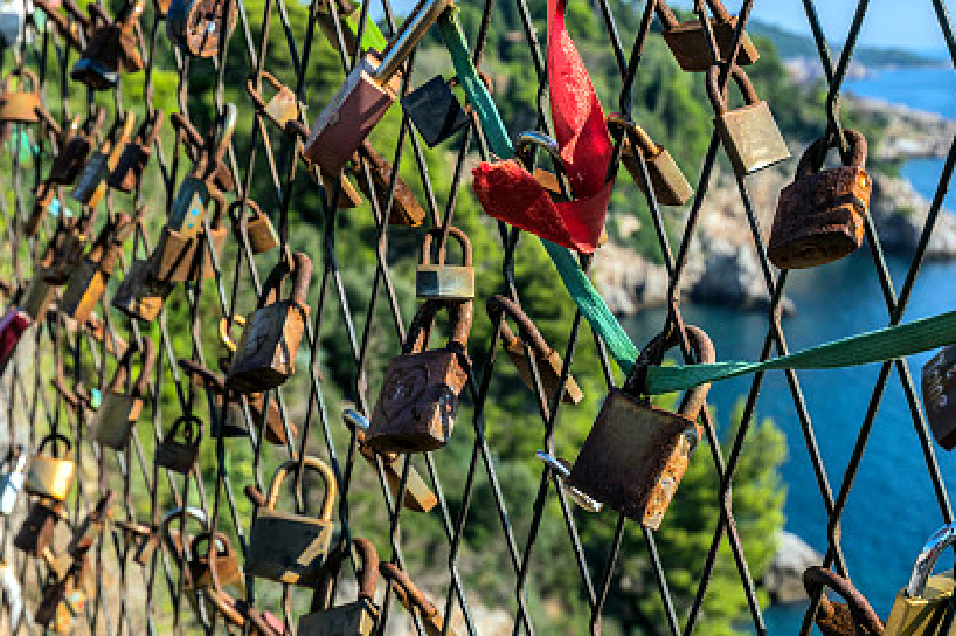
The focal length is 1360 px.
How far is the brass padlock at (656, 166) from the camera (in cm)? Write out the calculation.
Edges: (614, 116), (679, 207)
Actual size ≈ 6.2 cm
Size in pixels = sqrt((679 - 614)^2 + (207 - 116)^2) = 112 px
Distance from the camera = focal length * actual size / size in pixels = 1360 * 6.2 / 112 = 75.3 cm
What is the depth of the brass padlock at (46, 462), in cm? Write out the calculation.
Edges: (62, 436), (42, 499)
Actual size ≈ 7.6 cm
Size in pixels = sqrt((62 - 42)^2 + (499 - 436)^2) = 66 px
Distance from the camera = focal length * actual size / size in pixels = 1360 * 7.6 / 66 = 156.6 cm
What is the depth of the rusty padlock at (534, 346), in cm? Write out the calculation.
Edges: (490, 296), (571, 404)
Actual size ≈ 8.8 cm
Size in pixels = sqrt((571 - 490)^2 + (404 - 296)^2) = 135 px
Distance from the camera = focal length * actual size / size in pixels = 1360 * 8.8 / 135 = 88.7 cm
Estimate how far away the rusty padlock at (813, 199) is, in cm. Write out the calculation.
Edges: (831, 132), (804, 268)
Actual size ≈ 6.3 cm
Size in pixels = sqrt((831 - 804)^2 + (268 - 132)^2) = 139 px
Distance from the camera = focal length * actual size / size in pixels = 1360 * 6.3 / 139 = 61.6 cm
